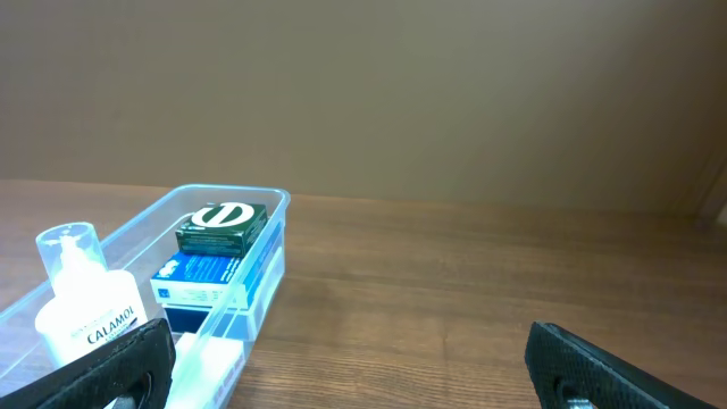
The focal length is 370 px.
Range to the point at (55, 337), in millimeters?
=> That's 223 mm.
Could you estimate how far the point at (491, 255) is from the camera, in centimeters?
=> Somewhere near 48.0 cm.
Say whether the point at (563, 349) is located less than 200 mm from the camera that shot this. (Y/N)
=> Y.
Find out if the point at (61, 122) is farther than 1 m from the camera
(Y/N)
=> N.
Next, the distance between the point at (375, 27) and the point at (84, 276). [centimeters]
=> roughly 45.3 cm
